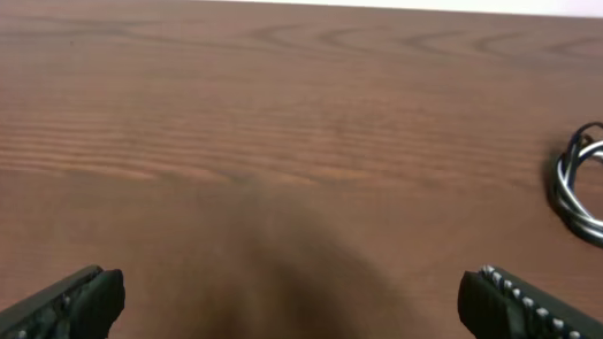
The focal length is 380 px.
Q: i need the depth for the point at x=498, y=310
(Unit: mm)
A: 84 mm
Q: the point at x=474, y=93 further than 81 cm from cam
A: no
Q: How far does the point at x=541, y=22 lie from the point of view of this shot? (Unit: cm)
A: 54.2 cm
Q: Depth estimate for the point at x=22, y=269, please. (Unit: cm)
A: 25.1 cm
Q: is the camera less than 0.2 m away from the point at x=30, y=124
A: no
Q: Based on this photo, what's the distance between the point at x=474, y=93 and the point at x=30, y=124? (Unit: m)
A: 0.456 m
